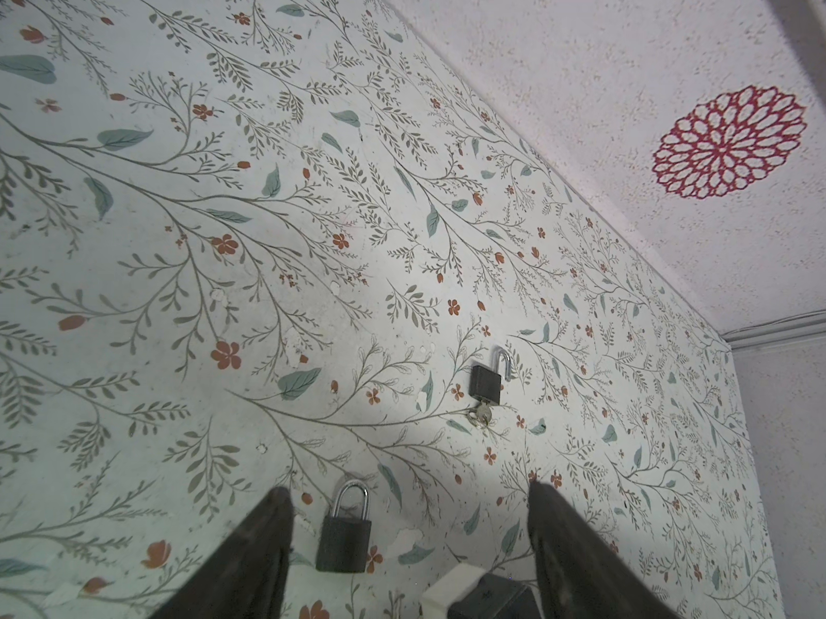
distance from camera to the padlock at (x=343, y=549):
22.4 centimetres
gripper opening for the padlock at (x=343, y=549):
3.2 centimetres
